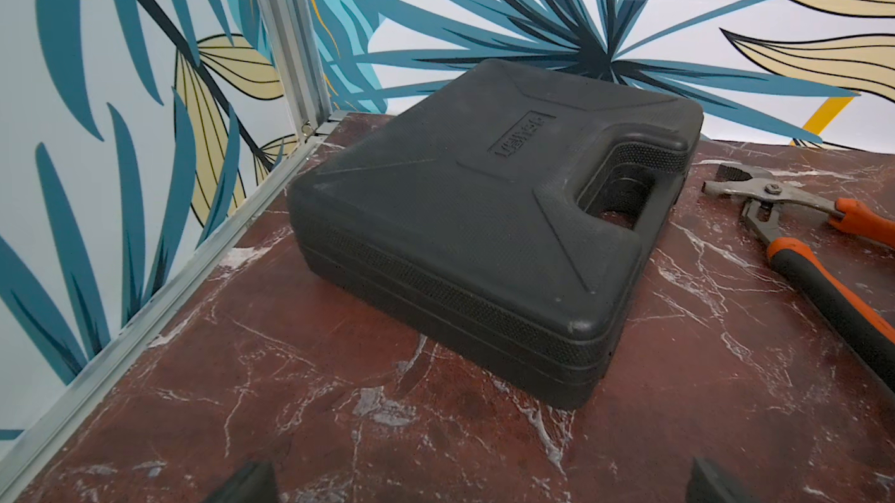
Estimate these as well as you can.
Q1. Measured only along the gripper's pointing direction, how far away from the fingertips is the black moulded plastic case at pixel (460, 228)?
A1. 124 mm.

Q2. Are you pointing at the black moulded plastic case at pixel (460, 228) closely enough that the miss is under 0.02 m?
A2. Yep.

